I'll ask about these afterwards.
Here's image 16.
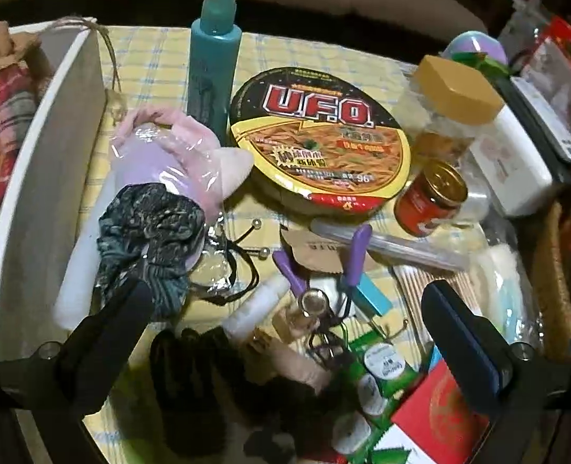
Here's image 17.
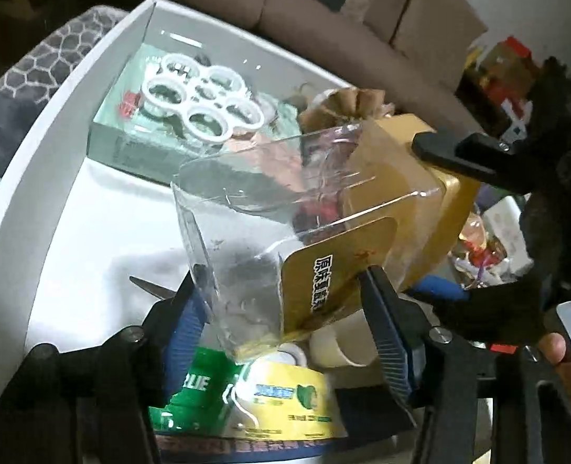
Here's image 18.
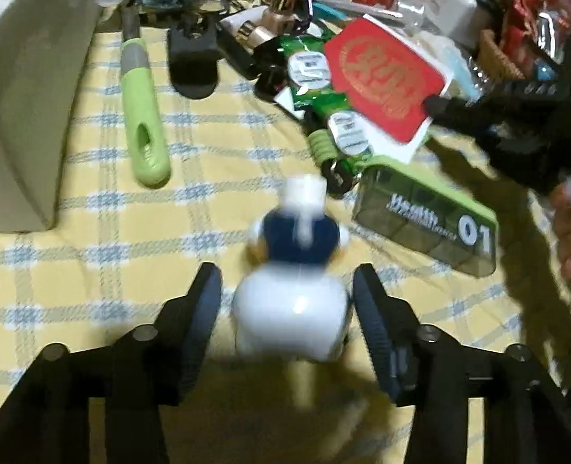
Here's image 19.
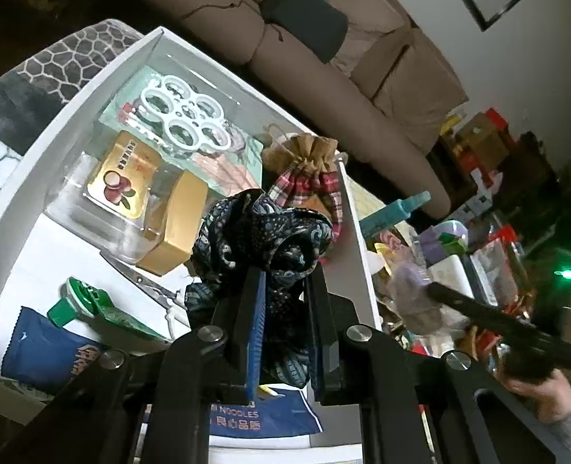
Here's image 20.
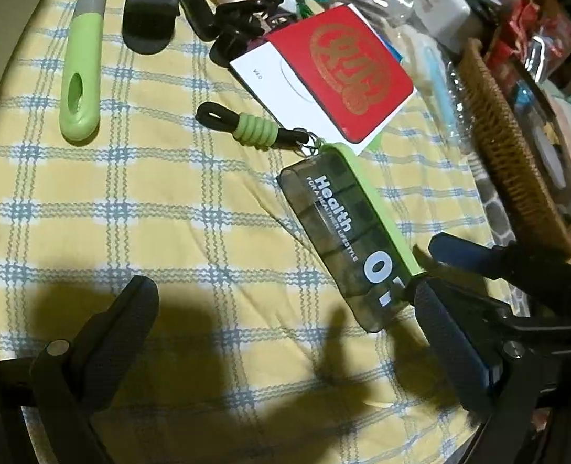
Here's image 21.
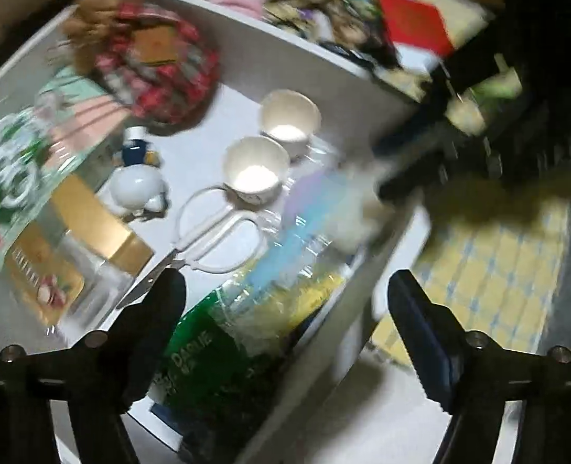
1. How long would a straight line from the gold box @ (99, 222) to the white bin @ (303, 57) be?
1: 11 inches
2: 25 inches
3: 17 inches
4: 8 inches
4
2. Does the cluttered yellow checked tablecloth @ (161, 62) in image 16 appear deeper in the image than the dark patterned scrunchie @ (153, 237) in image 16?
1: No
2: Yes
2
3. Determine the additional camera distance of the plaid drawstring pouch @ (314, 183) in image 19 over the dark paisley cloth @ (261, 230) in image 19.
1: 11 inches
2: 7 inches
1
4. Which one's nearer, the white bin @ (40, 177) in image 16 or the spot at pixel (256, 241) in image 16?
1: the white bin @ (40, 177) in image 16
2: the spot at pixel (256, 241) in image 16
1
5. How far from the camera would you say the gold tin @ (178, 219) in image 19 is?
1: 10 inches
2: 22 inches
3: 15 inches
1
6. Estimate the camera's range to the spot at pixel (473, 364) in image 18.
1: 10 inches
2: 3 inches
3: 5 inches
2
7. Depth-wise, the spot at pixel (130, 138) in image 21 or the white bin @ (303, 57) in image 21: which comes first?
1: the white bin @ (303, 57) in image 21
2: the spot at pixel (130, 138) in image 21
1
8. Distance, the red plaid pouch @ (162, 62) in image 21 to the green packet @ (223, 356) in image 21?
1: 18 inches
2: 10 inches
2
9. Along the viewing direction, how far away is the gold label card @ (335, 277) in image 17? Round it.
4 inches
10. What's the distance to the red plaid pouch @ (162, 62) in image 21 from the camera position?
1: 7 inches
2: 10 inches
2
